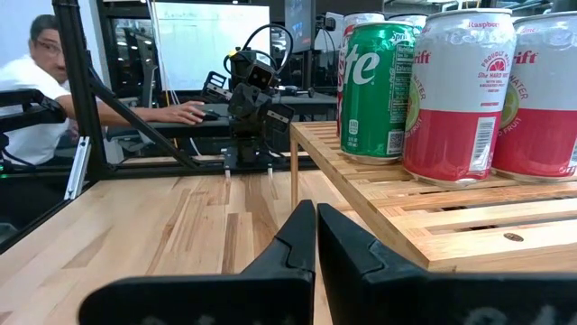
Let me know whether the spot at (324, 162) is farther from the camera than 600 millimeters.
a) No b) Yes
a
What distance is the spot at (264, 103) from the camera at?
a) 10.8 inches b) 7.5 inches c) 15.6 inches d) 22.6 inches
d
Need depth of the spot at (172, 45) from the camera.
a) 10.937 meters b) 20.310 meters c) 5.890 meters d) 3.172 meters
d
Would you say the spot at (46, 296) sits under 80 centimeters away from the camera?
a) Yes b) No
a
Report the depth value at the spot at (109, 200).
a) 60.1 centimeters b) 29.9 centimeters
a
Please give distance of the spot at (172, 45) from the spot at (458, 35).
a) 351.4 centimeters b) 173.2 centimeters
a
